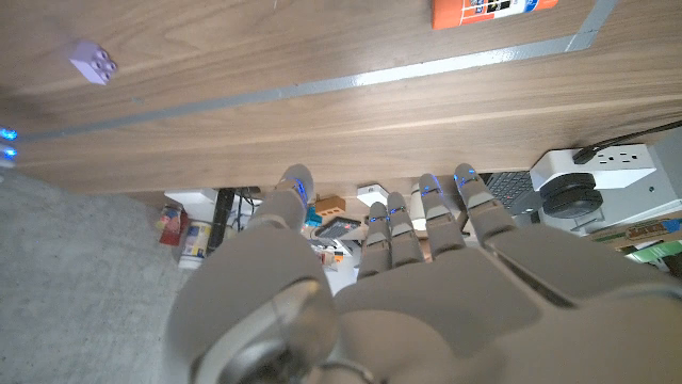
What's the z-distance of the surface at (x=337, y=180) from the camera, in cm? 58.3 centimeters
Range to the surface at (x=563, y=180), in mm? 407 millimeters
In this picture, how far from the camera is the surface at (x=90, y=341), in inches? 32.3 inches
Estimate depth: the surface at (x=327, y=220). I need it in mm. 1005 millimeters
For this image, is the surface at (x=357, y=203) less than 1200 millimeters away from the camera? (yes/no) yes
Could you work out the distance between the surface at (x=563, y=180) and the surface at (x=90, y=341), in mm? 1405 millimeters
